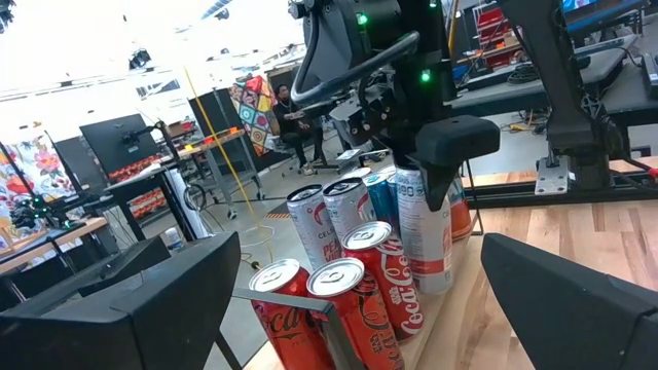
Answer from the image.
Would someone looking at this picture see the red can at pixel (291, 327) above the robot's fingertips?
no
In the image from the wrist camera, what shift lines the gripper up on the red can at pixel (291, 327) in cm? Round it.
left 5; down 18
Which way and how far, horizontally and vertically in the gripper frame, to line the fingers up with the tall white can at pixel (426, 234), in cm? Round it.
right 9; down 12
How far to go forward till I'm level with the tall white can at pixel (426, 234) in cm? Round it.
23
